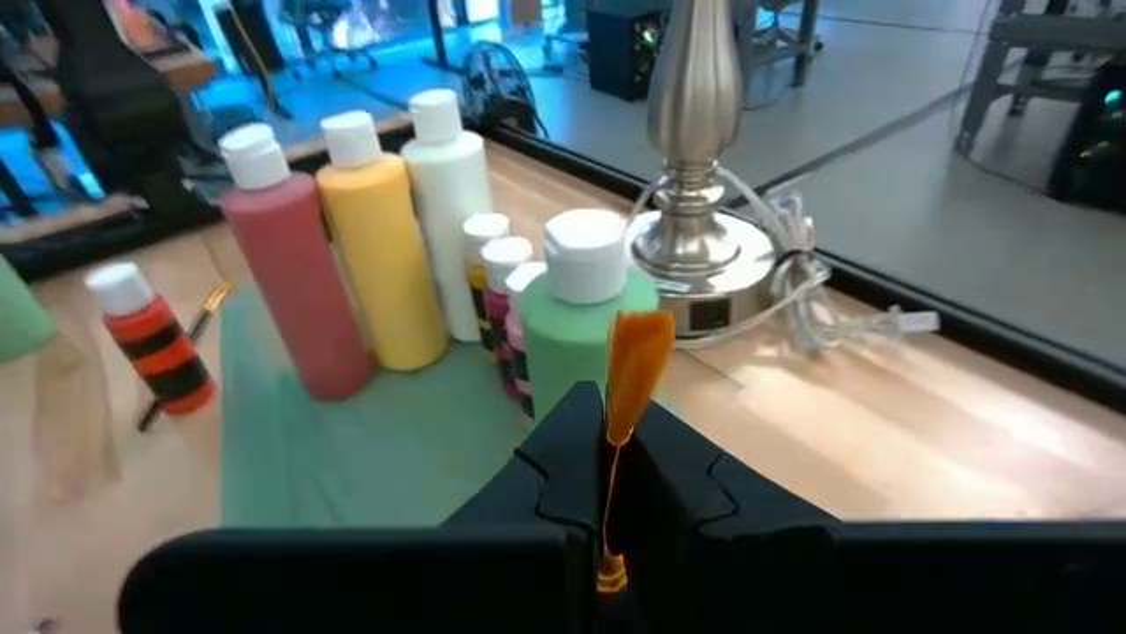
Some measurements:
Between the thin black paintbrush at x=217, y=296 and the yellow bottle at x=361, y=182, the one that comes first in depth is the yellow bottle.
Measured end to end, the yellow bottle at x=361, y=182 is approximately 6.4 in.
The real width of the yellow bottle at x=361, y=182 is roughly 1.9 in.
